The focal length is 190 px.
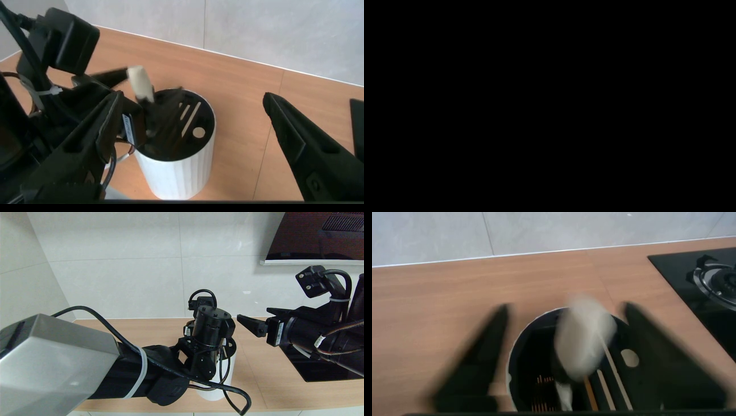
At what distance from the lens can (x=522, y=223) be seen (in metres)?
0.516

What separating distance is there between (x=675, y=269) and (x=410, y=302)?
0.743m

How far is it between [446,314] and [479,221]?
0.877 feet

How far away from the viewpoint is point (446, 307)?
0.424m

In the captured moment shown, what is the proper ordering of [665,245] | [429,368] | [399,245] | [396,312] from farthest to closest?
[665,245]
[399,245]
[396,312]
[429,368]

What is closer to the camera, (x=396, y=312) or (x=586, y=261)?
(x=396, y=312)

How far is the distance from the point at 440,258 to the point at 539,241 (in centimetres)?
30.8

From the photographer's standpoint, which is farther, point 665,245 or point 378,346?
point 665,245

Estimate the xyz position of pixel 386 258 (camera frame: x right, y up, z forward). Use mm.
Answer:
(-481, 167, 521)

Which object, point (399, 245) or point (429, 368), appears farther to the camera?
point (399, 245)

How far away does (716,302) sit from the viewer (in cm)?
48.0

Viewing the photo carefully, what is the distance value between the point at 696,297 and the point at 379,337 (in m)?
0.758

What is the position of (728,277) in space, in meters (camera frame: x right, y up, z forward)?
(0.503, 0.110, 0.514)

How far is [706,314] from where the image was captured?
453 mm

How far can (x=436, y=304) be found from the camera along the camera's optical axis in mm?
427

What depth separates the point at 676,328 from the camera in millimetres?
423

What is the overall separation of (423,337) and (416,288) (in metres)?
0.166

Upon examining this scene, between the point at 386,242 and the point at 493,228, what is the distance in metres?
0.289

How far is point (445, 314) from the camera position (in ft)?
1.346

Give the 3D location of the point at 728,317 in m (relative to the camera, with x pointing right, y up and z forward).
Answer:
(0.444, -0.004, 0.452)

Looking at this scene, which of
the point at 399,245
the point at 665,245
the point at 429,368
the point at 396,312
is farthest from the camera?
the point at 665,245

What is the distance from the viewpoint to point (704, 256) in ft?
2.008

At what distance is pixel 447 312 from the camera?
0.414m
